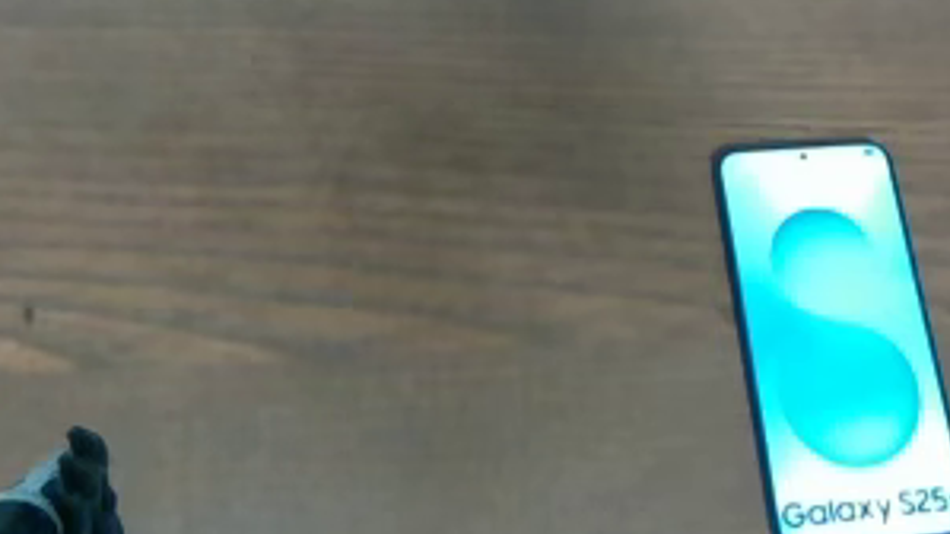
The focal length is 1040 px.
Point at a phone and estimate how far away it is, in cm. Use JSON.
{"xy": [862, 475], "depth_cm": 37.8}
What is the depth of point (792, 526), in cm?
37.0
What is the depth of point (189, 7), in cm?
43.0
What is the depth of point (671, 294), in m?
0.41
